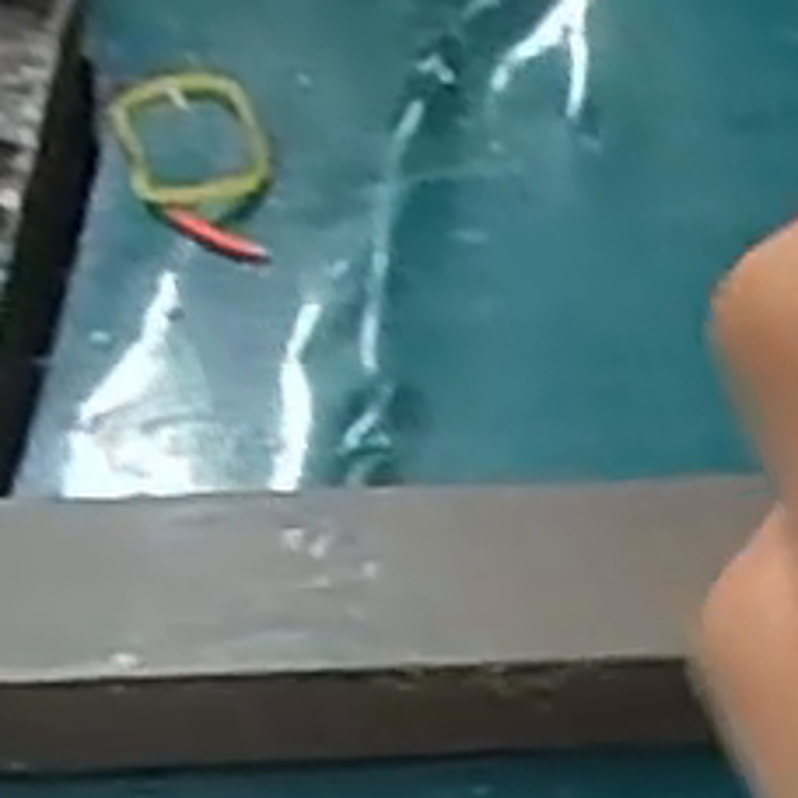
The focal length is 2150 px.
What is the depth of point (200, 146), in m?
0.354
